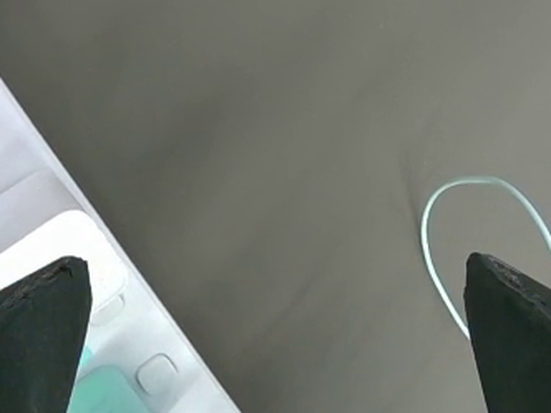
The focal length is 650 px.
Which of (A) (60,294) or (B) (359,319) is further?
(B) (359,319)

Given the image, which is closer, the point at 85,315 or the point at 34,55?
the point at 85,315

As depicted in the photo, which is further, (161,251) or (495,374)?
(161,251)

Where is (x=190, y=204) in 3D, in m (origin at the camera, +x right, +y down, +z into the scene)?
(-0.039, -0.001, 0.293)

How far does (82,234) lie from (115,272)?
0.050 ft

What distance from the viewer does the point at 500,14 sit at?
363 mm

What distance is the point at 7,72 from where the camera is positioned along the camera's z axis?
244 millimetres

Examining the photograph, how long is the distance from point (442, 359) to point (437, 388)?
0.063ft

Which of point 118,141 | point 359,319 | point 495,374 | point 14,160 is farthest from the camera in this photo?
point 359,319

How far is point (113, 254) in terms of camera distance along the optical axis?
18.7 centimetres

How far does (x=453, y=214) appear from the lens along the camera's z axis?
1.235 ft

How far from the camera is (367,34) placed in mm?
321

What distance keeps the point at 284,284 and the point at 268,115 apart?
8.6 centimetres

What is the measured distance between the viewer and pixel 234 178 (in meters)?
0.301

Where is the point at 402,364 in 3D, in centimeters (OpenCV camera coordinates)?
(7.4, 9.1, 38.0)

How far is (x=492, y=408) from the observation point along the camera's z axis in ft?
0.431

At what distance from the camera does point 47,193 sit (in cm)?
20.6

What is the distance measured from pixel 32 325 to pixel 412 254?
0.909ft

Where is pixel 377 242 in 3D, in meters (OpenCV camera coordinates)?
(0.055, 0.019, 0.352)

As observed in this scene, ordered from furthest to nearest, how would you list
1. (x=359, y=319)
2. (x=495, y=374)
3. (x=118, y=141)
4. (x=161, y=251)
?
(x=359, y=319), (x=161, y=251), (x=118, y=141), (x=495, y=374)

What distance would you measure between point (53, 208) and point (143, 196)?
0.095 metres

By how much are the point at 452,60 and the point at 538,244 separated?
144mm

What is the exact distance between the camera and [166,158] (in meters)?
0.283
